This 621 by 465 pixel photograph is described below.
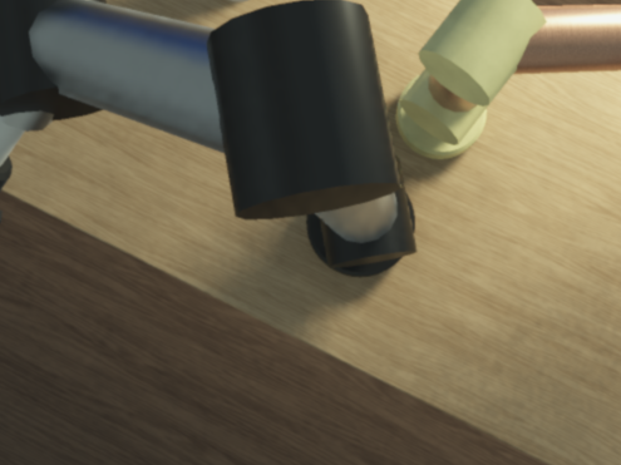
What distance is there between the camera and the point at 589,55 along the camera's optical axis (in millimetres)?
1008

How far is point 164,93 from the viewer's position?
68.1 cm

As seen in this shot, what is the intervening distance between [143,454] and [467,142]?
1144 millimetres

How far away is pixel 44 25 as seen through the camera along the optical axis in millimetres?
792

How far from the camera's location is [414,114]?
1.221 metres

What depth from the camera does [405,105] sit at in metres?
1.213

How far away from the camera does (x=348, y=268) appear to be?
129.1cm

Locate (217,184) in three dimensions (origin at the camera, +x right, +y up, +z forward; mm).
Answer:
(-122, 63, 1339)

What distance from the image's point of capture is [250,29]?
23.80 inches

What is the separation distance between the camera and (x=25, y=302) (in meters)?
2.167

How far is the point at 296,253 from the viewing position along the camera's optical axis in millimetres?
1329

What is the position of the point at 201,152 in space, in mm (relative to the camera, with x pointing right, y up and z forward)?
(-144, 106, 1344)

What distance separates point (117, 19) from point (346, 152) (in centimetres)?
24.8

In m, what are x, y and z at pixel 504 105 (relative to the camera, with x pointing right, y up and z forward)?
(0.253, 0.165, 1.349)
